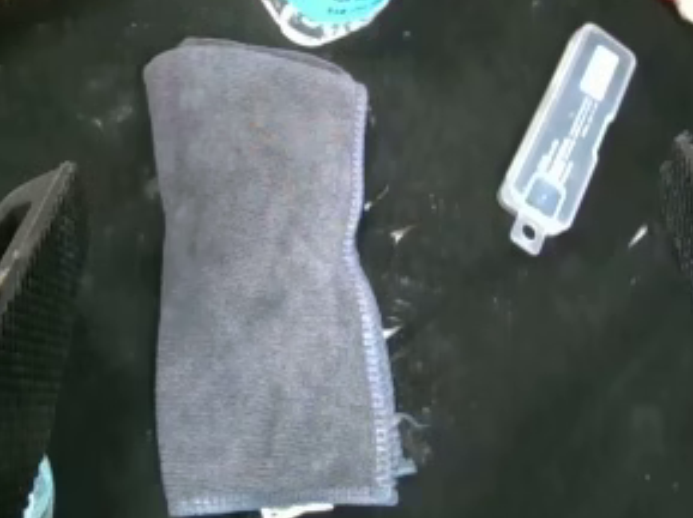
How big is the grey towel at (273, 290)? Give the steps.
Actual span: about 17.0 cm
Edges: (261, 52), (285, 505)
Span in pixels = sqrt((285 - 261)^2 + (505 - 52)^2) = 454 px
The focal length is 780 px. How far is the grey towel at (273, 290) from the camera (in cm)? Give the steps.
Distance from the camera = focal length * actual span / span in pixels = 780 * 17.0 / 454 = 29.2 cm
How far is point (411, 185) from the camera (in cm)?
35.6
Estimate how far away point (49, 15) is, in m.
0.329
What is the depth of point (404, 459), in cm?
30.6
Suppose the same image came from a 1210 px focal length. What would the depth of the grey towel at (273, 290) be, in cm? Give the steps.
Distance from the camera = focal length * actual span / span in pixels = 1210 * 17.0 / 454 = 45.3 cm
